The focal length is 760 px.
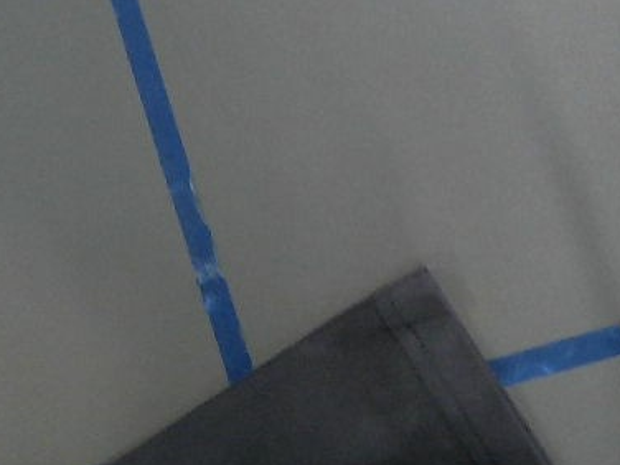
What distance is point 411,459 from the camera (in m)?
0.26

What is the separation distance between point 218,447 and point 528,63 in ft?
0.56

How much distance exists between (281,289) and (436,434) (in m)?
0.07

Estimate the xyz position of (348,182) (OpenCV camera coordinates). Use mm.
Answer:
(14, -18, 266)

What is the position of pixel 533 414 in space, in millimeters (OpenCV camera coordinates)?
(74, 60, 255)

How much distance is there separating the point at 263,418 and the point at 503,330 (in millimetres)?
88

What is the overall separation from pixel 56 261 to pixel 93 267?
0.58 inches

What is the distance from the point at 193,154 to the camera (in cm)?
27.7

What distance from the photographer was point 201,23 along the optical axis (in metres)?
0.28

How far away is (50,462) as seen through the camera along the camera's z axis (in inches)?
11.39

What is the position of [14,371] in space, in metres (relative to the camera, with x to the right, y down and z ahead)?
(-0.111, 0.052, 0.292)

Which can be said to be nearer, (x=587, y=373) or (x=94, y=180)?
(x=587, y=373)

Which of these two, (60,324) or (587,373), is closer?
(587,373)

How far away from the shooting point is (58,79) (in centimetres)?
28.7

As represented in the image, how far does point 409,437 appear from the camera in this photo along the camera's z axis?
0.855ft

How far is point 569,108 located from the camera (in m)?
0.25

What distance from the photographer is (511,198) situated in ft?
0.84

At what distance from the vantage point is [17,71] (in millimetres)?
290

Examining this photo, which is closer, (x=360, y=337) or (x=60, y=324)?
(x=360, y=337)

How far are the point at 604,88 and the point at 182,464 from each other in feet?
0.64

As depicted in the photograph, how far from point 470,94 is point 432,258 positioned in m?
0.06
